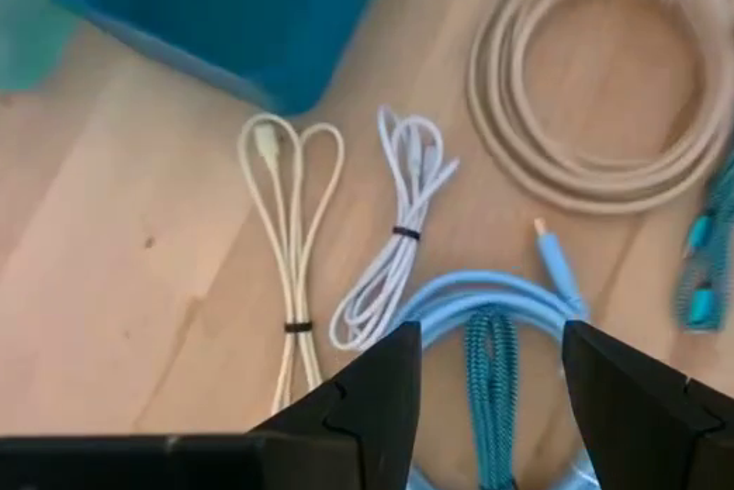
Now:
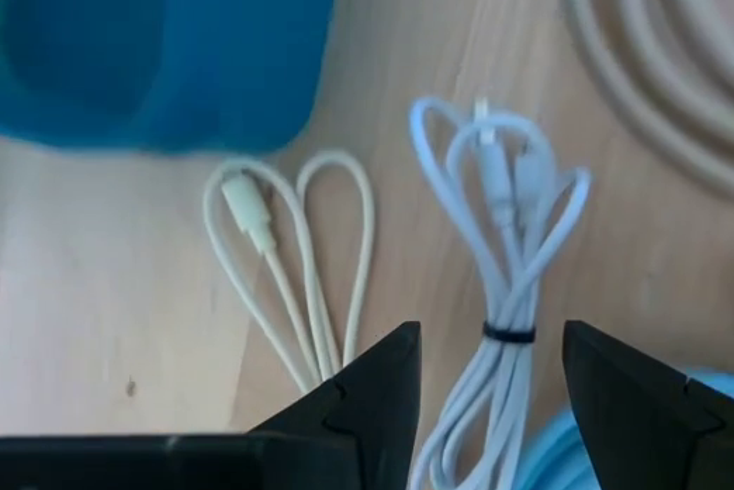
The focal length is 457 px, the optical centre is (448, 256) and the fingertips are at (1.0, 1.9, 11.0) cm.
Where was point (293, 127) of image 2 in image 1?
[309, 103]
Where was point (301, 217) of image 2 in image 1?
[300, 155]
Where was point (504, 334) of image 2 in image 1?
[404, 230]
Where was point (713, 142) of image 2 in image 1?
[520, 162]
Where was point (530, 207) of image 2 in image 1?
[429, 169]
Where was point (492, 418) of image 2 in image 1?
[387, 282]
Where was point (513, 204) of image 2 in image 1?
[421, 167]
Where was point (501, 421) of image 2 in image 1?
[390, 284]
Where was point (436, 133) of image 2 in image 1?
[388, 124]
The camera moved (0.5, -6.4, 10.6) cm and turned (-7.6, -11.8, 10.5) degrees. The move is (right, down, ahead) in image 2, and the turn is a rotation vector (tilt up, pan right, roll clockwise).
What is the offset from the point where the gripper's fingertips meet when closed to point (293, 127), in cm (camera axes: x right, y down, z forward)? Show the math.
In image 1: (309, 103)
Lens distortion: small
Corrected for the turn = (309, 103) rotated by (7.6, 11.8, -10.5) degrees = (372, 61)
Shift in x = 372 - 293 = 79 px
Pixels from centre = 372 - 448 = -76 px
Depth = (focal length · move right - pixels from centre · move ahead) / shift = (457 · 0.5 - (-76) · 10.6) / 79 = (228.5 - (-805.6)) / 79 = 1034.1 / 79 = 13.1 cm
Right of the camera = (x - centre x) · depth / focal length = (293 - 448) · 13.1 / 457 = -4.4 cm
Down from the camera = (y - centre y) · depth / focal length = (127 - 256) · 13.1 / 457 = -3.7 cm
Offset = (right, down, depth) - fingertips = (-4.4, -3.7, 13.1) - (1.0, 1.9, 11.0) = (-5.4, -5.6, 2.1) cm
Between the fingers? no
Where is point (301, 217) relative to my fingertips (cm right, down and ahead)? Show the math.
In image 1: (300, 155)
Lens distortion: small
Corrected for the turn = (300, 155) rotated by (7.6, 11.8, -10.5) degrees = (374, 116)
Shift in y = 116 - 217 = -101 px
Pixels from centre = 116 - 256 = -140 px
Depth = (focal length · move down - pixels from centre · move ahead) / shift = (457 · (-6.4) - (-140) · 10.6) / (-101) = (-2924.8 - (-1484)) / (-101) = -1440.8 / (-101) = 14.3 cm
Right of the camera = (x - centre x) · depth / focal length = (301 - 448) · 14.3 / 457 = -4.6 cm
Down from the camera = (y - centre y) · depth / focal length = (217 - 256) · 14.3 / 457 = -1.2 cm
Offset = (right, down, depth) - fingertips = (-4.6, -1.2, 14.3) - (1.0, 1.9, 11.0) = (-5.6, -3.1, 3.3) cm
Between the fingers? no
